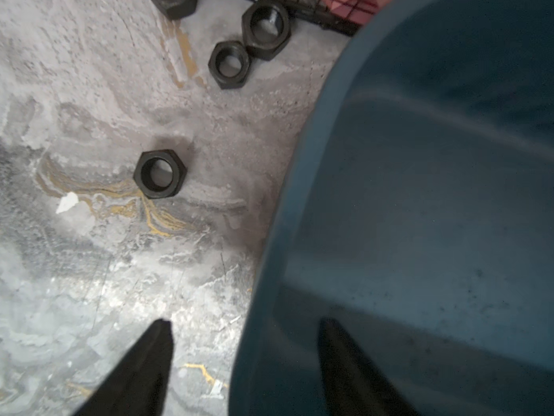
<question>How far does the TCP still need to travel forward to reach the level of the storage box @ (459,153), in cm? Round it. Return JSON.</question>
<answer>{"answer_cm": 7}</answer>
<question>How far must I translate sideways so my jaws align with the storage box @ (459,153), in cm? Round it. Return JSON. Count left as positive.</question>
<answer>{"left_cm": -11}</answer>
